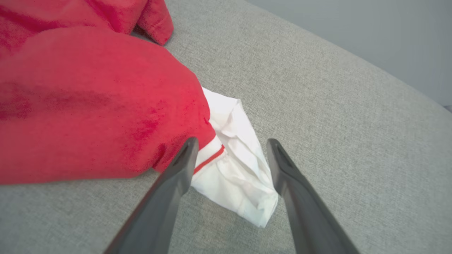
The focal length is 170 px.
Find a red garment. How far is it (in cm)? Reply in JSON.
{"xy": [104, 107], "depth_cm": 9.8}
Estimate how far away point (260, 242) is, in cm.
13.1
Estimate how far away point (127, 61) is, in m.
0.11
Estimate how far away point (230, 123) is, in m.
0.14
